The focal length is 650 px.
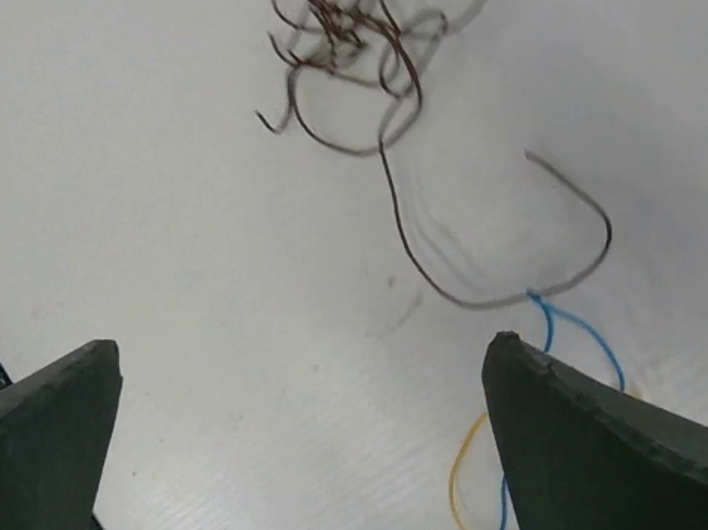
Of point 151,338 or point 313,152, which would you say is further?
point 151,338

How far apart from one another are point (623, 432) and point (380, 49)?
0.862ft

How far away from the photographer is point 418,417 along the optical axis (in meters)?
0.32

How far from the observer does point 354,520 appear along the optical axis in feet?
1.08

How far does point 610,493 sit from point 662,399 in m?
0.22

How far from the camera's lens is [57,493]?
0.11 meters

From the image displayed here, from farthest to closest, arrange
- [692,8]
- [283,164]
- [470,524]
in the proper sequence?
[283,164] > [470,524] > [692,8]

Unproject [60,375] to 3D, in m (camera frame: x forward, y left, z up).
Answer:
(0.113, 0.054, -0.020)

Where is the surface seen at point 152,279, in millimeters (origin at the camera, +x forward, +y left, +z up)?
(359, 115, -8)

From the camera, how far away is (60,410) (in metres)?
0.11

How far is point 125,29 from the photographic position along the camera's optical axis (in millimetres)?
360

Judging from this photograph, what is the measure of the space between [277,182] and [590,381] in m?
0.24

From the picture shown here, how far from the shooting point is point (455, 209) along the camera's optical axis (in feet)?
1.02

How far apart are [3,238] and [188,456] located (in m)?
0.18

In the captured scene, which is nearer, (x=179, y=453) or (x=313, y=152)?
(x=313, y=152)

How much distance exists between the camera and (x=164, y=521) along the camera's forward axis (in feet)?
1.18

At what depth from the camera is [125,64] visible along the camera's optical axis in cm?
36.1

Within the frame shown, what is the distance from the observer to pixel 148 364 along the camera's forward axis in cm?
36.1

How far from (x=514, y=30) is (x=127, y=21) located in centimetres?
21.3

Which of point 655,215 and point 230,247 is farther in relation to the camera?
point 230,247

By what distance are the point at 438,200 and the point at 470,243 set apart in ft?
0.08

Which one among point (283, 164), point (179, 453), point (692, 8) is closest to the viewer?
point (692, 8)

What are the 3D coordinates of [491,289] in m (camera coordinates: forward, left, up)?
(0.306, -0.063, -0.012)
